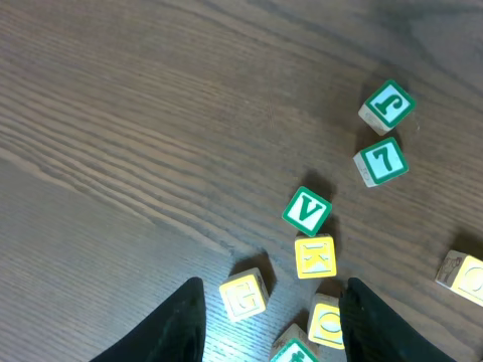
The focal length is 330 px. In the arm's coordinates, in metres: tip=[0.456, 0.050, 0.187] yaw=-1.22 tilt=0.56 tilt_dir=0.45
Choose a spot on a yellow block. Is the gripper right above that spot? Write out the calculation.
Yellow block: pixel (313, 247)
Where the gripper would land: (282, 242)
Gap right in the picture ≈ 0.025 m
Gap up in the picture ≈ -0.001 m
Picture right, in the arm's axes = (cos(yaw), sin(yaw)) = (cos(-1.22), sin(-1.22)) = (0.344, -0.939)
Picture up, in the arm's axes = (-sin(yaw), cos(yaw)) = (0.939, 0.344)
Move = gap right × picture right + gap up × picture up = 0.025 × (0.344, -0.939) + (-0.001) × (0.939, 0.344) = (0.008, -0.024) m
Goal = tip + move = (0.456, 0.050) + (0.008, -0.024) = (0.464, 0.026) m
Distance to move = √(0.008² + (-0.024)²) = 0.025 m
Lined up (within 0.02 m)? 0.025 ≥ 0.02, so no
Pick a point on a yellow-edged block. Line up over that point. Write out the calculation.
Yellow-edged block: pixel (244, 293)
Where the gripper would land: (282, 242)
Gap right in the picture ≈ -0.030 m
Gap up in the picture ≈ -0.037 m
Picture right, in the arm's axes = (cos(yaw), sin(yaw)) = (cos(-1.22), sin(-1.22)) = (0.344, -0.939)
Picture up, in the arm's axes = (-sin(yaw), cos(yaw)) = (0.939, 0.344)
Move = gap right × picture right + gap up × picture up = -0.030 × (0.344, -0.939) + (-0.037) × (0.939, 0.344) = (-0.045, 0.015) m
Goal = tip + move = (0.456, 0.050) + (-0.045, 0.015) = (0.411, 0.065) m
Distance to move = √((-0.045)² + 0.015²) = 0.047 m
Lined up to begin with (within 0.02 m)? 0.047 ≥ 0.02, so no
